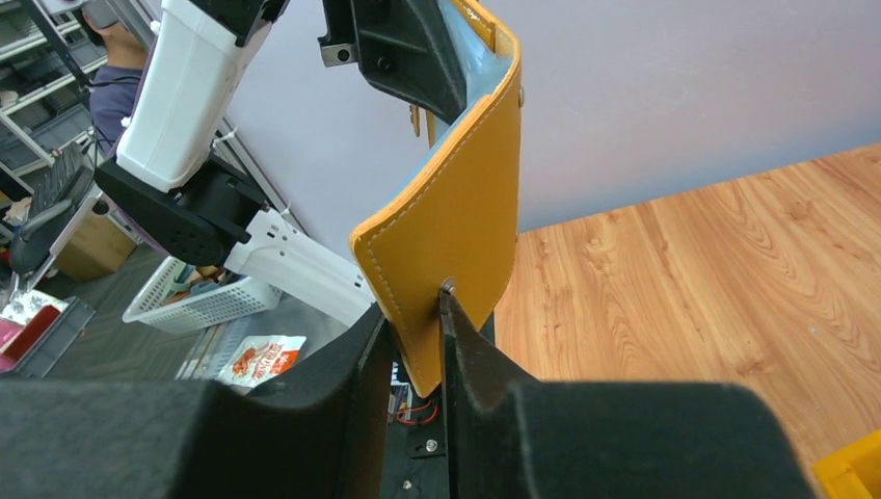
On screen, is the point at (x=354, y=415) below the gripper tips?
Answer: Yes.
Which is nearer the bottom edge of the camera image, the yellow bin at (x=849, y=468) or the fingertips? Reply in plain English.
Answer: The yellow bin at (x=849, y=468) is nearer the bottom of the camera image than the fingertips.
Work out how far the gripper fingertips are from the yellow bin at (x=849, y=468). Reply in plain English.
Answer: 41.2 centimeters in a straight line.
